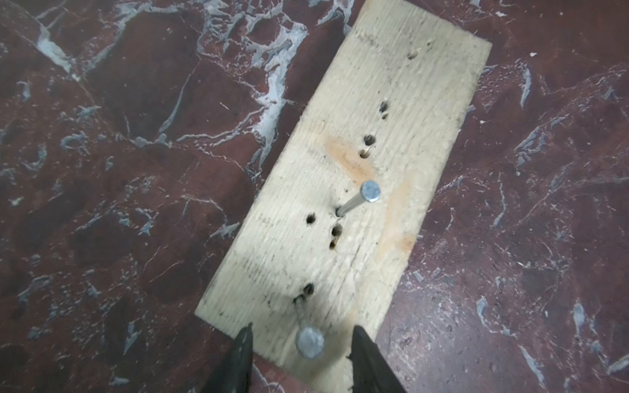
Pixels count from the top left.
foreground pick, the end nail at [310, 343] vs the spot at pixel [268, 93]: The end nail at [310, 343].
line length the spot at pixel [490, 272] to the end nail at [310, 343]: 15.2 cm.
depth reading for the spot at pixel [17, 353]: 12.9 cm.
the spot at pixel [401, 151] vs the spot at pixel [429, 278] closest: The spot at pixel [401, 151].
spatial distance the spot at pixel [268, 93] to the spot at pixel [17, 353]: 21.2 cm.
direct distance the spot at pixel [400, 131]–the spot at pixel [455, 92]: 4.1 cm.
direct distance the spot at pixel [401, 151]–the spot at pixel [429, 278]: 8.2 cm.
